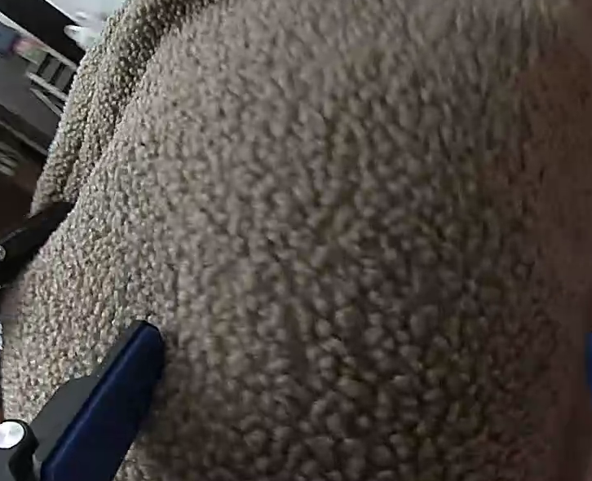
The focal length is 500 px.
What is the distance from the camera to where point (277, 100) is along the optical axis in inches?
4.56

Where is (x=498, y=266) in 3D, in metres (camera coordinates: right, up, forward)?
(0.042, -0.006, 0.098)

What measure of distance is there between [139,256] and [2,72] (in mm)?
4624

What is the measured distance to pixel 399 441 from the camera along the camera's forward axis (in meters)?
0.088

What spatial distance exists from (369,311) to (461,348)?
0.020 meters

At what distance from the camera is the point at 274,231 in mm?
104

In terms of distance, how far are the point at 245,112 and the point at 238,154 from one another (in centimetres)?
1.2

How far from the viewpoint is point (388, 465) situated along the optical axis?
0.286 feet

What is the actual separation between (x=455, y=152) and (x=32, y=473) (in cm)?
10.6

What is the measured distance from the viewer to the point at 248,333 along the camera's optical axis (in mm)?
100

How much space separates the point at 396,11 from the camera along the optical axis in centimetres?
11.6

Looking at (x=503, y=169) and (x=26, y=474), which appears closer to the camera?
(x=26, y=474)

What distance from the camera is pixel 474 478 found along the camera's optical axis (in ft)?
0.292

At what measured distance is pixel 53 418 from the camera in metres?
0.086

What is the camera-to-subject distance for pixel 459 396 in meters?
0.091

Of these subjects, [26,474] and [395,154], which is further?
[395,154]

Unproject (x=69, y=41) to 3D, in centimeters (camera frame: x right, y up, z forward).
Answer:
(-192.4, 154.6, 360.9)

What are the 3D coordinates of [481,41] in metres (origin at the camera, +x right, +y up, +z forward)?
(0.043, 0.047, 0.107)

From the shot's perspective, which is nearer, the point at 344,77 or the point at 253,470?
the point at 253,470

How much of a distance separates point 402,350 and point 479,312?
0.018m

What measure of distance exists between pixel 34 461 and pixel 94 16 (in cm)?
362.7
